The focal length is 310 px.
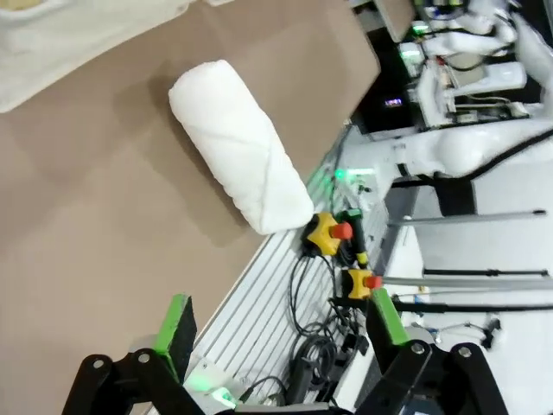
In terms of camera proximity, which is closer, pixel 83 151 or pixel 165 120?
pixel 83 151

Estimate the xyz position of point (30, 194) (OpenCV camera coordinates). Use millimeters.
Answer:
(-218, -15, 217)

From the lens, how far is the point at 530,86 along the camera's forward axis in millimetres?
2794

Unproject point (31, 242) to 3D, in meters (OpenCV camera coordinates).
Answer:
(-0.216, 0.027, 0.216)

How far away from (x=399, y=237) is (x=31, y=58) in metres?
1.169

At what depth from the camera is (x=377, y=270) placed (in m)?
1.026

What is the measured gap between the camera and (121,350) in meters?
0.271

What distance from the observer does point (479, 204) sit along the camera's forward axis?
237.3 centimetres

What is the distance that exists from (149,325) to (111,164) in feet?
0.559

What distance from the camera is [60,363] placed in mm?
220

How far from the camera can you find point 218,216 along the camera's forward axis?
37.8 cm

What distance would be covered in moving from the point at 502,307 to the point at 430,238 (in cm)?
211.4

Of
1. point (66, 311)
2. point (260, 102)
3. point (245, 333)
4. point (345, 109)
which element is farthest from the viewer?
point (345, 109)

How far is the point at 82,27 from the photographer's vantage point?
0.578 feet

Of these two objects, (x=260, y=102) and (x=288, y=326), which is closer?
(x=260, y=102)

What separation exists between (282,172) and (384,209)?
859 millimetres

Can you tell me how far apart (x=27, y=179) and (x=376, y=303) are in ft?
0.942

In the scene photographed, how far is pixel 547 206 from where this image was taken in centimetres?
189.8

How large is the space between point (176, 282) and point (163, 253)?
0.116ft

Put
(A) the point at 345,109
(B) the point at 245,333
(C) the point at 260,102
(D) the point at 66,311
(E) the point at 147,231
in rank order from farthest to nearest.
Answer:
(A) the point at 345,109 → (B) the point at 245,333 → (C) the point at 260,102 → (E) the point at 147,231 → (D) the point at 66,311

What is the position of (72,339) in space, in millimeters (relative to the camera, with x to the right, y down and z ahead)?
(-193, 120, 235)

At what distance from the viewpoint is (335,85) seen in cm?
62.0
